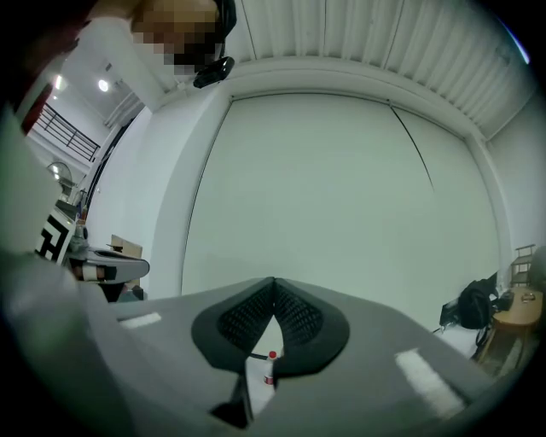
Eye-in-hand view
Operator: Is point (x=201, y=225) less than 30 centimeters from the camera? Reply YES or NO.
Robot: NO
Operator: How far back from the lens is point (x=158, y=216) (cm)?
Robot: Its depth is about 53.1 centimeters.
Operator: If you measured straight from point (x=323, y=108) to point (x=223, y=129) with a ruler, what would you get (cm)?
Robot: It comes to 87.3 centimeters.
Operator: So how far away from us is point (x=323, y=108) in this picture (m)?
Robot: It's 0.861 meters away.
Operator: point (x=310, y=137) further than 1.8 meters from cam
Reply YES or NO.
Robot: NO
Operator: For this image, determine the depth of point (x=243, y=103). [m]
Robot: 1.026 meters.
